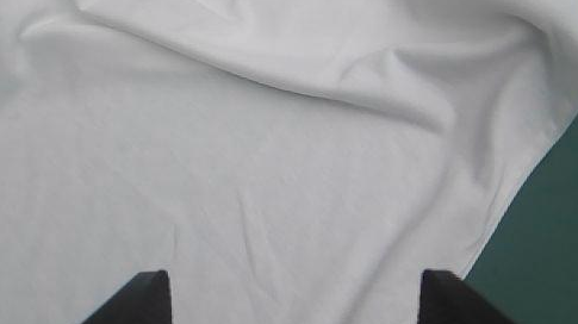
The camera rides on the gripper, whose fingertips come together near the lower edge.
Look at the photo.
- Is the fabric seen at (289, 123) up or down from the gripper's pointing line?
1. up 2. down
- 2
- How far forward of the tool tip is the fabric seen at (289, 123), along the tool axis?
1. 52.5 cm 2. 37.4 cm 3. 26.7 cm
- 3
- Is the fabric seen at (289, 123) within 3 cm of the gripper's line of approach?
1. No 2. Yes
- 1
